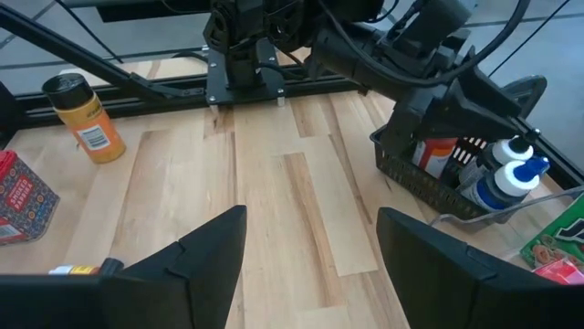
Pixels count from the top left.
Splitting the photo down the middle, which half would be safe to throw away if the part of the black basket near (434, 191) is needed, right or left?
Left
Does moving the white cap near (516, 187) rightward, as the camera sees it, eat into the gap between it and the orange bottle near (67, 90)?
No
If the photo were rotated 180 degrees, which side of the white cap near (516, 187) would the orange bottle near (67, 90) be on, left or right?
Right
